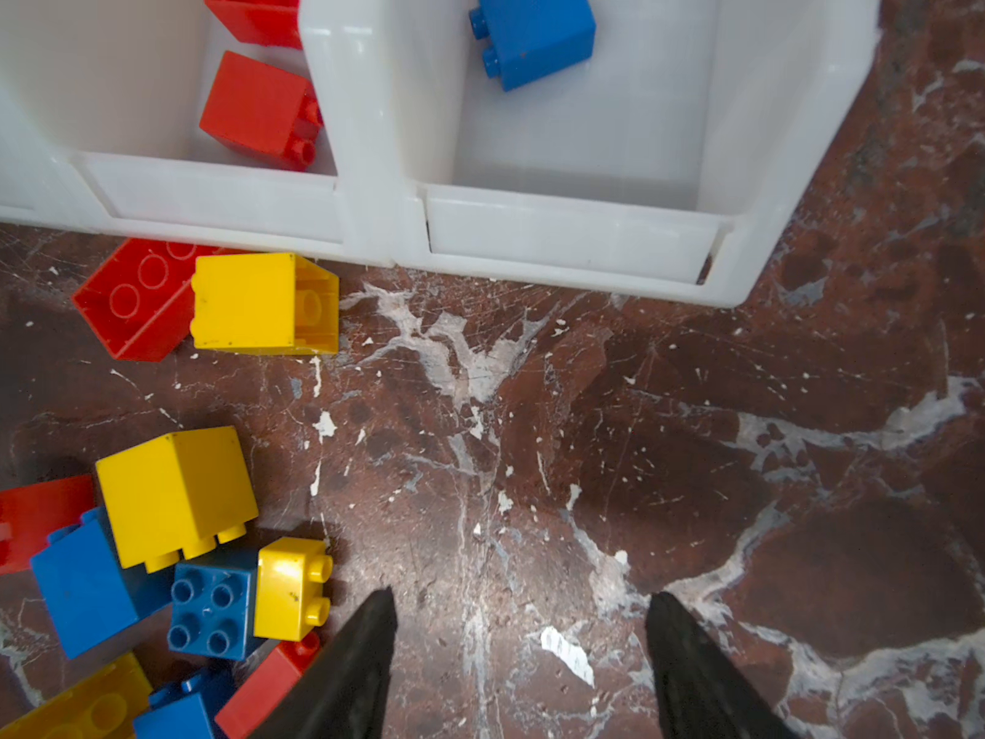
Input: If I put my fingers on the left side of the blue lego at 97,596, from the camera's view, are they between the blue lego at 97,596 and the red lego at 261,114?
Output: No.
Input: If the red lego at 261,114 were moved slightly leftward in the frame, would it get farther from the blue lego at 97,596 in the image?
Output: No.
Input: With y measured downward from the top of the image, whose center has the higher y number, the red lego at 261,114 or the blue brick at 212,591?
Output: The blue brick.
Input: If the image is read out row by row starting from the top, is the red lego at 261,114 reached after the blue brick at 212,591?
Output: No.
